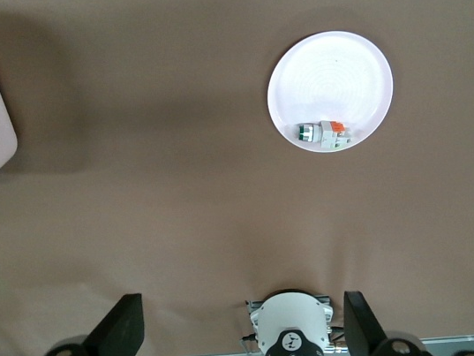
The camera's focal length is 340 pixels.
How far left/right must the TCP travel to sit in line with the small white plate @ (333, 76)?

Right: 11.4 centimeters

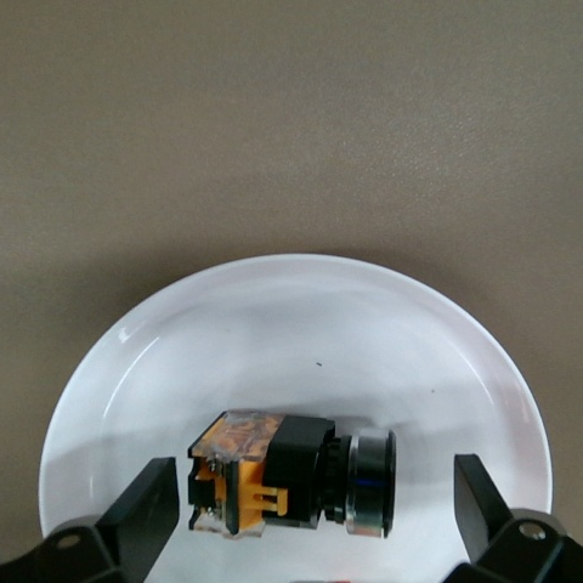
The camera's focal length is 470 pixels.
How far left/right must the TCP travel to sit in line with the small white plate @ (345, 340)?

Right: 1.1 centimeters

